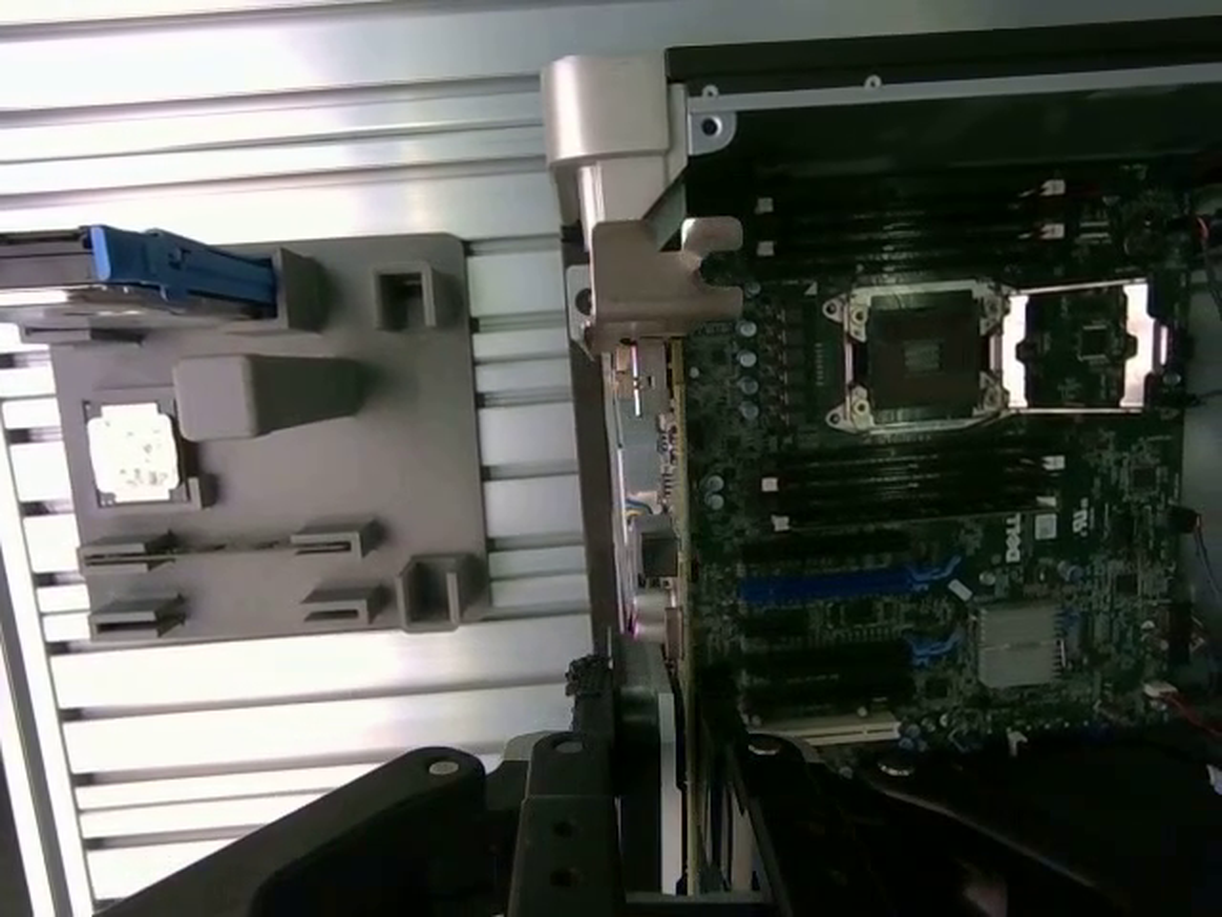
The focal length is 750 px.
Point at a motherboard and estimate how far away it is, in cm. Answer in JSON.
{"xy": [936, 411], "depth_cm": 38.9}
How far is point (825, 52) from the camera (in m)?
0.22
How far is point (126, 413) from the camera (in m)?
0.38
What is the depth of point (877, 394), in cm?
38.6
